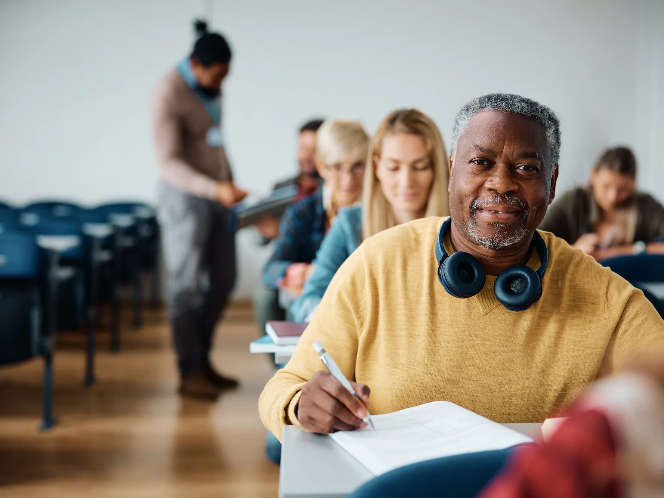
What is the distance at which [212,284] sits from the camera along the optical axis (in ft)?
12.8

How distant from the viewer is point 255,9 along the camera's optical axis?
6591 millimetres

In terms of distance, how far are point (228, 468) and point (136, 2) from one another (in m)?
5.31

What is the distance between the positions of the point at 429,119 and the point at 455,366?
112cm

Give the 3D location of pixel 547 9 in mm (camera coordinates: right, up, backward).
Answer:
(2138, 2375, -6737)

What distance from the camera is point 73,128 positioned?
6.72 m

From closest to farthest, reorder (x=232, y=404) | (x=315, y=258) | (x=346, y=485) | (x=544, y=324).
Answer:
(x=346, y=485) < (x=544, y=324) < (x=315, y=258) < (x=232, y=404)

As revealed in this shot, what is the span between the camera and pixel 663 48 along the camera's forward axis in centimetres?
628

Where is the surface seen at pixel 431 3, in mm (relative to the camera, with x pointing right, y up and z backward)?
(986, 2425, -6714)

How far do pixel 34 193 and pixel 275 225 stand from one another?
13.6 ft

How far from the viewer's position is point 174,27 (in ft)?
21.7

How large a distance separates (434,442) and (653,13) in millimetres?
6810

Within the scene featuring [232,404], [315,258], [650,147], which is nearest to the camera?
[315,258]

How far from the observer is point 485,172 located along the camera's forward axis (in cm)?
117

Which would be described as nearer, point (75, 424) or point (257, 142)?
point (75, 424)

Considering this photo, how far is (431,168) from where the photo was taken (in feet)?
6.71

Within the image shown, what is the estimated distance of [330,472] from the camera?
0.81m

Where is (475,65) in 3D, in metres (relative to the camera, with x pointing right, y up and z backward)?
(1.43, 1.82, -6.77)

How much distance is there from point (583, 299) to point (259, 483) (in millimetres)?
1746

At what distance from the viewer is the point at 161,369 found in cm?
422

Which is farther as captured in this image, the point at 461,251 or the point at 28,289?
the point at 28,289

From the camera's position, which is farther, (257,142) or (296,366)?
(257,142)

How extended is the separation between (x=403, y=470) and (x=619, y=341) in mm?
679
